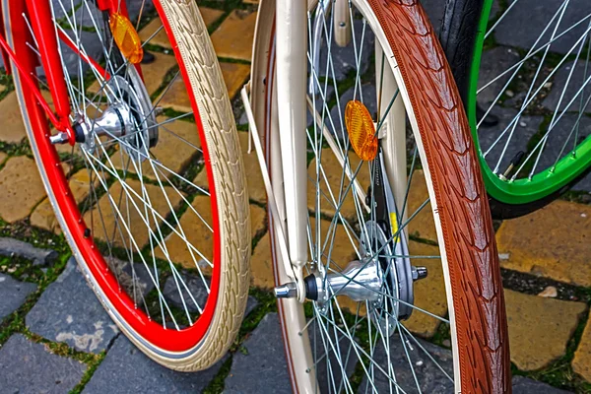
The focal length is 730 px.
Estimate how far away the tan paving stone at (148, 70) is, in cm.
259.2
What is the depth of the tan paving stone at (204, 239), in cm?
211.3
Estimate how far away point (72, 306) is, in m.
1.964
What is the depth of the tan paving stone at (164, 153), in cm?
233.8
